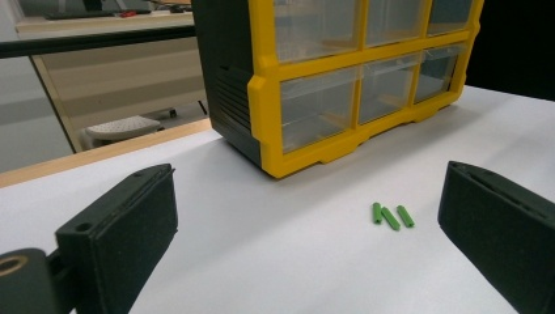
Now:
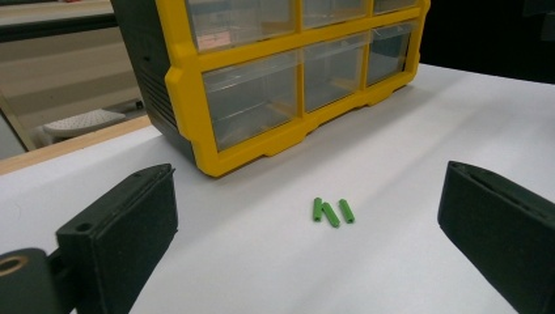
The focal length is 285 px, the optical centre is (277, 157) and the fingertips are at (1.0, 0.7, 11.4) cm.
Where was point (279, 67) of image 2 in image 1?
[341, 81]
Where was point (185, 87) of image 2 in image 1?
[265, 93]
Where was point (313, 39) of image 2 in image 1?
[372, 57]
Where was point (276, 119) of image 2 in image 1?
[330, 130]
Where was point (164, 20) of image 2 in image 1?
[255, 33]
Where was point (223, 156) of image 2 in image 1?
[286, 159]
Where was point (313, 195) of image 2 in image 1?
[371, 200]
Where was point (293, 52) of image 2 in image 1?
[354, 68]
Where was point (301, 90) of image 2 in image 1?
[357, 104]
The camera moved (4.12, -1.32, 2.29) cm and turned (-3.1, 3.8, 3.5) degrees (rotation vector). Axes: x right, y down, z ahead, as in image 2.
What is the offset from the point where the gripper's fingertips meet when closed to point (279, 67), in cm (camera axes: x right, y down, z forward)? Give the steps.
In image 1: (341, 81)
Lens distortion: small
Corrected for the turn = (341, 81) rotated by (3.1, -3.8, -3.5) degrees = (317, 62)
Shift in x = 317 - 279 = 38 px
Pixels from centre = 317 - 277 = 40 px
Depth = (focal length * move right - pixels from centre * move ahead) / shift = (285 * 4.12 - 40 * 2.29) / 38 = (1174.2 - 91.6) / 38 = 1082.6 / 38 = 28.5 cm
Right of the camera = (x - centre x) * depth / focal length = (279 - 277) * 28.5 / 285 = 0.2 cm
Down from the camera = (y - centre y) * depth / focal length = (67 - 157) * 28.5 / 285 = -9.0 cm
From the fingertips = (right, down, depth) - fingertips = (0.2, -9.0, 28.5) - (1.0, 0.7, 11.4) = (-0.8, -9.7, 17.1) cm
Between the fingers? no
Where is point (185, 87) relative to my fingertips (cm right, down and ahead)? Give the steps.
In image 1: (265, 93)
Lens distortion: small
Corrected for the turn = (265, 93) rotated by (3.1, -3.8, -3.5) degrees = (241, 78)
Shift in x = 241 - 185 = 56 px
Pixels from centre = 241 - 277 = -36 px
Depth = (focal length * move right - pixels from centre * move ahead) / shift = (285 * 4.12 - (-36) * 2.29) / 56 = (1174.2 - (-82.44)) / 56 = 1256.64 / 56 = 22.4 cm
Right of the camera = (x - centre x) * depth / focal length = (185 - 277) * 22.4 / 285 = -7.2 cm
Down from the camera = (y - centre y) * depth / focal length = (87 - 157) * 22.4 / 285 = -5.5 cm
From the fingertips = (right, down, depth) - fingertips = (-7.2, -5.5, 22.4) - (1.0, 0.7, 11.4) = (-8.2, -6.2, 11.0) cm
Between the fingers? no
